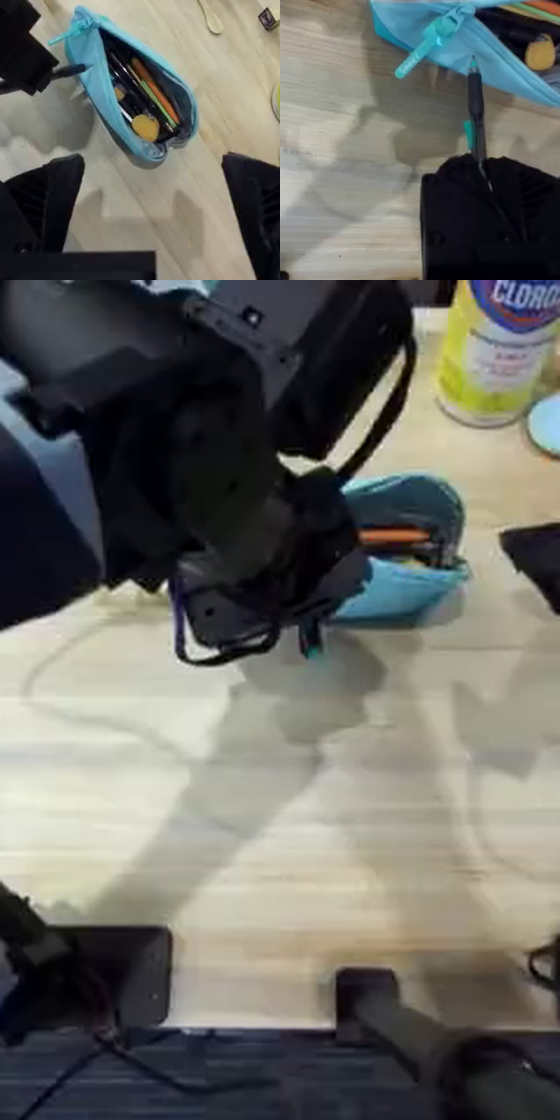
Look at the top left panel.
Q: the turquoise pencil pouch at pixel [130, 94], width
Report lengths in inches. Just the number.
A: 4.1
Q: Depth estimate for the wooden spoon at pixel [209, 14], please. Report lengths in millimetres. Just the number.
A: 504
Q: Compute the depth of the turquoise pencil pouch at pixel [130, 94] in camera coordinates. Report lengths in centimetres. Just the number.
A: 42.4
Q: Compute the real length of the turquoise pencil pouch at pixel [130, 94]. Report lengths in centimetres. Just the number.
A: 21.5
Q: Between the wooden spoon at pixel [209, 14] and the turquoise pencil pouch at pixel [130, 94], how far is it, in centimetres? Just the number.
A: 20.7
